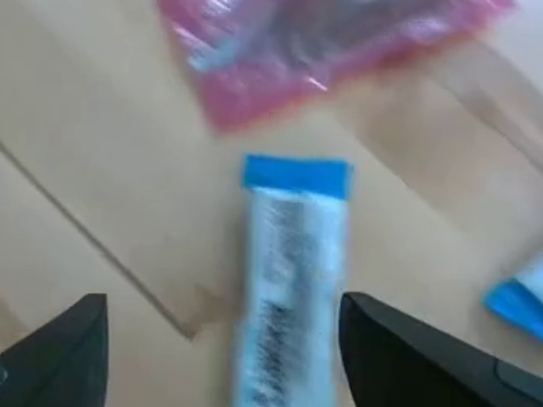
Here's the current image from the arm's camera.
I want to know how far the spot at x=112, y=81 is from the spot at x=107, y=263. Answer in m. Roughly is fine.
I get 0.06 meters.

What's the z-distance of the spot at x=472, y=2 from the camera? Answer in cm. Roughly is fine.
Looks like 20 centimeters.

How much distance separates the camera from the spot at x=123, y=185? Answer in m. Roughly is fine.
That's 0.17 meters.

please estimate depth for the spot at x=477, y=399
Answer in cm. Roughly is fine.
Estimated at 7 centimeters.

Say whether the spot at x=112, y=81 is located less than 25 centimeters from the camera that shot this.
yes

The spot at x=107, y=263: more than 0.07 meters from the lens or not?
yes

